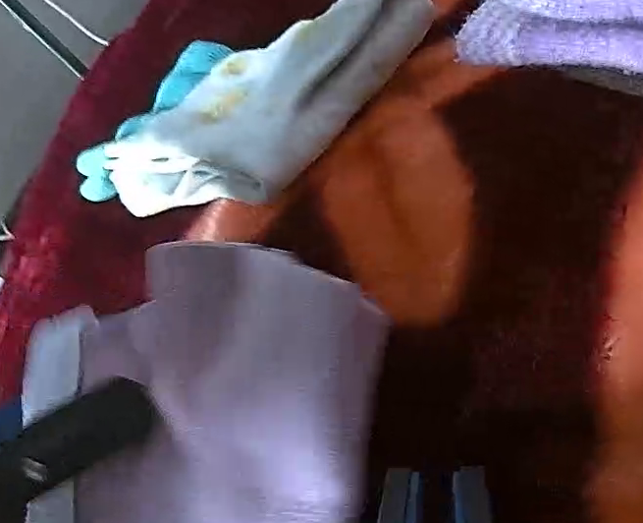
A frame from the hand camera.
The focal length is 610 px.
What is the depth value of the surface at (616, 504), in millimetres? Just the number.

93

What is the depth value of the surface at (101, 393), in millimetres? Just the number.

145

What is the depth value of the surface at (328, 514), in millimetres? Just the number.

114

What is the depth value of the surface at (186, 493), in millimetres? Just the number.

132

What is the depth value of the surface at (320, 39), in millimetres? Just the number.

207

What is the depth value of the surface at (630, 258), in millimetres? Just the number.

113

